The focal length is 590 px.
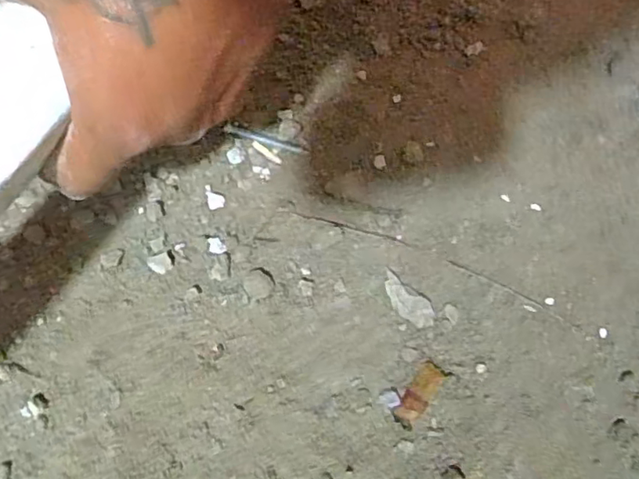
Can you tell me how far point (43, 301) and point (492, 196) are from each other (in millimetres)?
231

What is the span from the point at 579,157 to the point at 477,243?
81mm

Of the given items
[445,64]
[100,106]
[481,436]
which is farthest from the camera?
[445,64]

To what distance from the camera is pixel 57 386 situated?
26.4 cm

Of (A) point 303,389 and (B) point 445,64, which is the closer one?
(A) point 303,389

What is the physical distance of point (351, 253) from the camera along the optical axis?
289mm

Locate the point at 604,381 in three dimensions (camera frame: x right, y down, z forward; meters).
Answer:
(0.125, 0.062, 0.257)

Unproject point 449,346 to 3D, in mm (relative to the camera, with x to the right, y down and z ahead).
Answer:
(59, 48, 266)

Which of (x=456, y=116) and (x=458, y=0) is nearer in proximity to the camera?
(x=456, y=116)

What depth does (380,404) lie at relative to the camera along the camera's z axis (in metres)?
0.254

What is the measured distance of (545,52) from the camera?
35.8 cm

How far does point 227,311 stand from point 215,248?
0.111 ft

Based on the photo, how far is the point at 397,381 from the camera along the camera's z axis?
0.849ft

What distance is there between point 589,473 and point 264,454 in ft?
0.435

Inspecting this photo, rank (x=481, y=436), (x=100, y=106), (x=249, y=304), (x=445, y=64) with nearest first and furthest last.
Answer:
1. (x=100, y=106)
2. (x=481, y=436)
3. (x=249, y=304)
4. (x=445, y=64)

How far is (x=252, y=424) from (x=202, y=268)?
3.15 inches

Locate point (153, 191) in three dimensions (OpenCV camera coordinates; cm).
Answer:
(-8.9, -2.6, 31.3)

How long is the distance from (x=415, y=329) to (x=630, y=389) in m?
0.096

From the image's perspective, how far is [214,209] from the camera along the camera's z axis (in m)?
0.303

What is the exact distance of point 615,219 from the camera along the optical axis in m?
0.300

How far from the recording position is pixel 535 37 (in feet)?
1.190

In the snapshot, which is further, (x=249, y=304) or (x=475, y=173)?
(x=475, y=173)

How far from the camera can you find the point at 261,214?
305 millimetres
